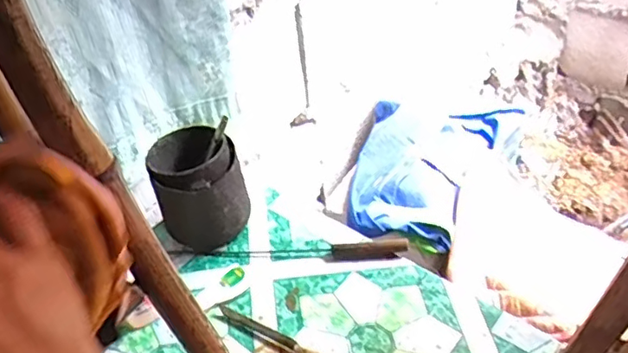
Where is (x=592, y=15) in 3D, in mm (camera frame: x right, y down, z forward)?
(779, -452, 1587)

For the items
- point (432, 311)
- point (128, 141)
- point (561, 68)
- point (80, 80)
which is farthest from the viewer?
point (561, 68)

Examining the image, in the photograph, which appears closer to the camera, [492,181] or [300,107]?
[300,107]

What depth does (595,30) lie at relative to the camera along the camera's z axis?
61.29 inches

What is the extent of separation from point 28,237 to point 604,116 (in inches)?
61.51

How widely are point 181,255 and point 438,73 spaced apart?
0.86 metres

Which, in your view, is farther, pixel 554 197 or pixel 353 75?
pixel 554 197

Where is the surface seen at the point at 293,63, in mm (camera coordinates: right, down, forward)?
(-31, -170, 855)

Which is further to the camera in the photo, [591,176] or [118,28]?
[591,176]

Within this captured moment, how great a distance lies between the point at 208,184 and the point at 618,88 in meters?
1.39

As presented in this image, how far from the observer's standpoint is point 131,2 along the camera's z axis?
58.4 cm

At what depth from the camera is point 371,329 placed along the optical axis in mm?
500

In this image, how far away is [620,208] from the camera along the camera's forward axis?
1.25m

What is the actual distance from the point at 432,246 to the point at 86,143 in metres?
0.61

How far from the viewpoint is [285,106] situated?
88.6cm

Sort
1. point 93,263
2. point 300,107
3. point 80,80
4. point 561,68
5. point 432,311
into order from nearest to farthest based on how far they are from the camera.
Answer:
1. point 93,263
2. point 432,311
3. point 80,80
4. point 300,107
5. point 561,68

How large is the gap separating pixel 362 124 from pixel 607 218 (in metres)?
0.61

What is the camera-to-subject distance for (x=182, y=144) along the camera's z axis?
1.949 feet

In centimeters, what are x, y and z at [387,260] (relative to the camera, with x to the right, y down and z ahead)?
(7.1, 8.2, 54.9)

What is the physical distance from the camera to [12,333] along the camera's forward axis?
0.23 m

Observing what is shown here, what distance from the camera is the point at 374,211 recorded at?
85.6cm

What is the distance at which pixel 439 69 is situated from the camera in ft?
4.18

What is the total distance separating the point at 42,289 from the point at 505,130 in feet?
2.93
